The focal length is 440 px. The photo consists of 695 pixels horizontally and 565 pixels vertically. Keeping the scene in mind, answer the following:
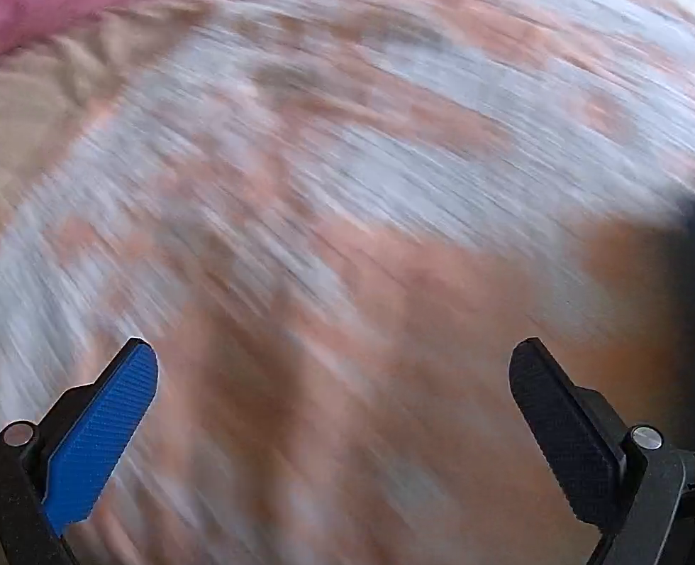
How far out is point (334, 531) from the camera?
0.472ft

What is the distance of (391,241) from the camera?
189mm

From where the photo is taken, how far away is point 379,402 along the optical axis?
159 mm

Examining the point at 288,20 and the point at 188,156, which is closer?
the point at 188,156

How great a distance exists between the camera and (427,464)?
0.500ft

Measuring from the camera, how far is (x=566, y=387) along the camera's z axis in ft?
0.283

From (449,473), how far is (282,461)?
62mm

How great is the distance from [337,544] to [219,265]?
12.2 centimetres

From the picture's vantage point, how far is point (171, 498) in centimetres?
14.4

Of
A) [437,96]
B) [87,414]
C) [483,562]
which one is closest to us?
[87,414]

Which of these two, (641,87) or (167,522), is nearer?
(167,522)

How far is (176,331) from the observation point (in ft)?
0.546

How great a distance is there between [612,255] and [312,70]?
0.678 feet

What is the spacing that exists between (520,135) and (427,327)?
0.448 ft

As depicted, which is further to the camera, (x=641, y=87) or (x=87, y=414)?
(x=641, y=87)

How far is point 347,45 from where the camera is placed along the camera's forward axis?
0.261m

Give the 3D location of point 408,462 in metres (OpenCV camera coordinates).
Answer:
(0.023, 0.068, 0.153)

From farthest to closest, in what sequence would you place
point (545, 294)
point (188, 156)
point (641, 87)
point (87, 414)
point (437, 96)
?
point (641, 87) > point (437, 96) > point (188, 156) > point (545, 294) > point (87, 414)

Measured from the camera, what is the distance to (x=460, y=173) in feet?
0.705

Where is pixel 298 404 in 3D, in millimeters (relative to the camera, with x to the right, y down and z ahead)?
(-18, 46, 158)

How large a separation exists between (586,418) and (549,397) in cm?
1.5

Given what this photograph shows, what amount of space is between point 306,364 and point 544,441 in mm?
94

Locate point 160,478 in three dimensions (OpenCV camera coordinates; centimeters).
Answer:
(-7.0, 7.8, 14.7)
